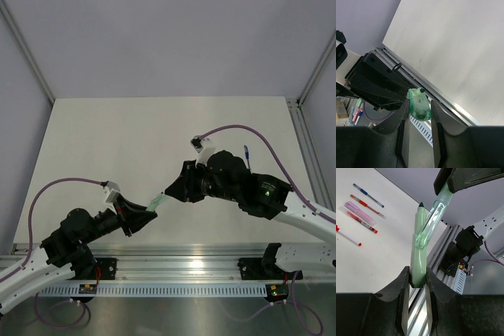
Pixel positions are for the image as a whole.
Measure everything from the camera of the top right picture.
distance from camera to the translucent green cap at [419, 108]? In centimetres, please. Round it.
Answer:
14
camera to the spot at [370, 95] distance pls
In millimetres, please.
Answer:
240
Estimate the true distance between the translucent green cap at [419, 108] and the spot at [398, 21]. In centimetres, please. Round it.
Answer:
60
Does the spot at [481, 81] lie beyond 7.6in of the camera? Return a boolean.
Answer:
true
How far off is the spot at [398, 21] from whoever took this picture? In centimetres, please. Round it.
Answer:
64
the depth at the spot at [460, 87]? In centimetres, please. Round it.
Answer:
42
